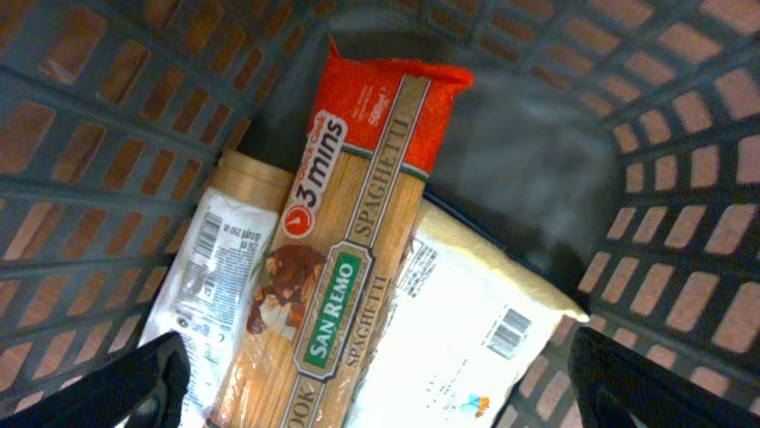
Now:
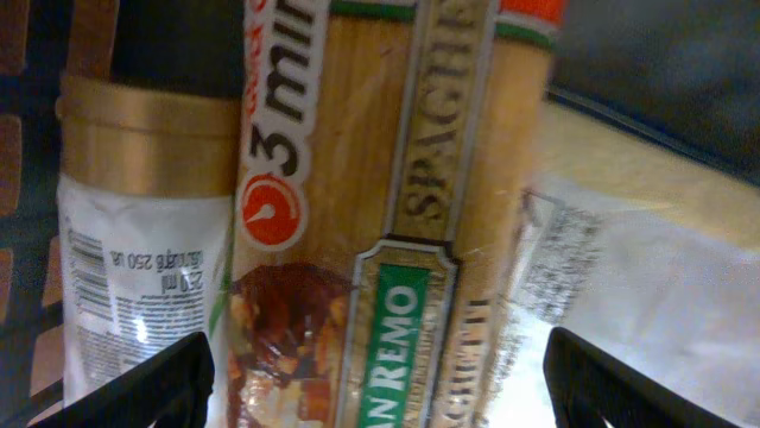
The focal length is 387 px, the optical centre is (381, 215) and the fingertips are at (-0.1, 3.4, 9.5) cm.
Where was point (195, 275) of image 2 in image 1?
[255, 244]
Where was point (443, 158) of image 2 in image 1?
[374, 212]
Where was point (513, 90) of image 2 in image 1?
[406, 192]
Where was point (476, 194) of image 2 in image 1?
[386, 230]
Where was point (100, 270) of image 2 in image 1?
[215, 232]
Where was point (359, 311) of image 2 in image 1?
[326, 272]
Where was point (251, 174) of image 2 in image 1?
[294, 203]
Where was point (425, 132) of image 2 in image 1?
[368, 200]
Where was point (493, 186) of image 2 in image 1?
[394, 228]
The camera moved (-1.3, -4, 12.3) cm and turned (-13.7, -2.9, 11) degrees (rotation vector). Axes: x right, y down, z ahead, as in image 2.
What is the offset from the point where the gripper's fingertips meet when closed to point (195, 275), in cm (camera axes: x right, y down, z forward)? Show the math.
Match in image 1: (255, 244)
Lens distortion: small
Without the rotation = (255, 244) rotated by (13.7, 2.9, -11) degrees = (275, 173)
Disparity in y = 173 − 275 = -102 px
Pixels from centre = 173 − 215 = -42 px
Depth = (focal length × move down − pixels from centre × move ahead) / disparity = (387 × (-4) − (-42) × 12.3) / (-102) = (-1548 − (-516.6)) / (-102) = -1031.4 / (-102) = 10.1 cm
Right of the camera = (x − centre x) × depth / focal length = (195 − 381) × 10.1 / 387 = -4.9 cm
Down from the camera = (y − centre y) × depth / focal length = (275 − 215) × 10.1 / 387 = 1.6 cm
Offset = (right, down, depth) − fingertips = (-4.9, 1.6, 10.1) − (-0.1, 3.4, 9.5) = (-4.8, -1.8, 0.6) cm
Would closing now pinch that exact spot? maybe
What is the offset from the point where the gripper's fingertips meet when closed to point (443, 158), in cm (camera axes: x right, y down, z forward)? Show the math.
Match in image 1: (374, 212)
Lens distortion: small
Without the rotation = (374, 212) rotated by (13.7, 2.9, -11) degrees = (384, 118)
Disparity in x = 384 − 443 = -59 px
Pixels from centre = 384 − 381 = 3 px
Depth = (focal length × move right − pixels from centre × move ahead) / disparity = (387 × (-1.3) − 3 × 12.3) / (-59) = (-503.1 − 36.9) / (-59) = -540 / (-59) = 9.2 cm
Right of the camera = (x − centre x) × depth / focal length = (443 − 381) × 9.2 / 387 = 1.5 cm
Down from the camera = (y − centre y) × depth / focal length = (158 − 215) × 9.2 / 387 = -1.4 cm
Offset = (right, down, depth) − fingertips = (1.5, -1.4, 9.2) − (-0.1, 3.4, 9.5) = (1.6, -4.8, -0.3) cm
Would closing now pinch that exact spot? no
